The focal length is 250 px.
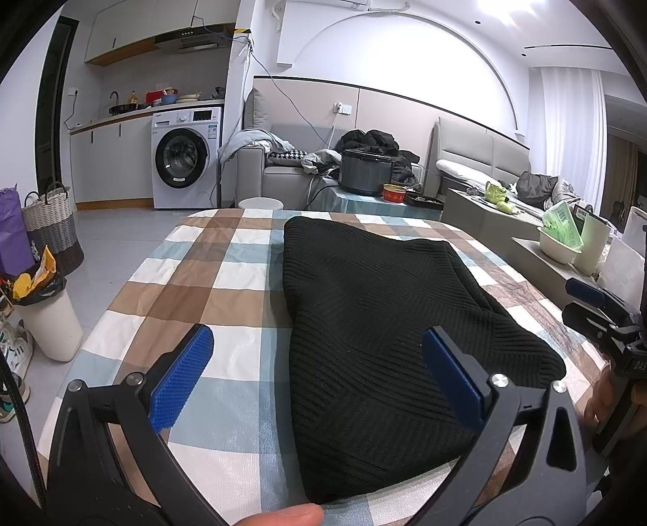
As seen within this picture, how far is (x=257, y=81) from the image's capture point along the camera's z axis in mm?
2177

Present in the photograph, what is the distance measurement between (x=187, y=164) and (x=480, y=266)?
229.7 cm

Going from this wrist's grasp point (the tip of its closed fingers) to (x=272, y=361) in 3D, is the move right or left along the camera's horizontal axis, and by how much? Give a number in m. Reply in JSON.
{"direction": "left", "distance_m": 0.038}

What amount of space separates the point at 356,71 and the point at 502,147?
2.509 meters

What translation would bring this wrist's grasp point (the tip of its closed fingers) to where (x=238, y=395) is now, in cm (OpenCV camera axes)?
(-6.1, 7.4, 3.5)

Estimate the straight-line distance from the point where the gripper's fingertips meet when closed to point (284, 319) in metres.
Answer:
0.135

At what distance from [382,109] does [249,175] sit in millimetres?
1848

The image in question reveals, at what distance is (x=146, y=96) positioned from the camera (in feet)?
6.325

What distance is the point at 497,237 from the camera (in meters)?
0.805

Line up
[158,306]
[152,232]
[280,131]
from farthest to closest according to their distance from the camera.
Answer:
[280,131], [152,232], [158,306]

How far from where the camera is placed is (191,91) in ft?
6.822

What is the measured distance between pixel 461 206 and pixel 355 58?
2383 mm

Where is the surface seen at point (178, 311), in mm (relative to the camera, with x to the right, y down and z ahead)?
(-150, 61, 236)

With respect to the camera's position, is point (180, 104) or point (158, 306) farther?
point (180, 104)

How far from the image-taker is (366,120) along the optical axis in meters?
2.566

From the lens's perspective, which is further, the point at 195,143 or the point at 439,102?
the point at 439,102

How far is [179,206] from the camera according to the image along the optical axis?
2054mm

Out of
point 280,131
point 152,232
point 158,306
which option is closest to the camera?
point 158,306

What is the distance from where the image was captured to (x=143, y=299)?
23.9cm

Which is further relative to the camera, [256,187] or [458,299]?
[256,187]

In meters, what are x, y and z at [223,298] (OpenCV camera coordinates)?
(-0.108, 0.050, 0.271)

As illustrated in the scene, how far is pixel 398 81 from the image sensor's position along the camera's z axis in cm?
236.9

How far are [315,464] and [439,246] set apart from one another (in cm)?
39.7

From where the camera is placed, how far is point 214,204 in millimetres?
2081

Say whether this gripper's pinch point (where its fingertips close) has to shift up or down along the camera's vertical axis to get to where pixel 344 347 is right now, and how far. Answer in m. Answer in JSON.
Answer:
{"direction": "down", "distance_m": 0.048}

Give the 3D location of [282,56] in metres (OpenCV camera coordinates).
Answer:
(-0.375, -2.213, 2.117)

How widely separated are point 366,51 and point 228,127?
188.5 centimetres
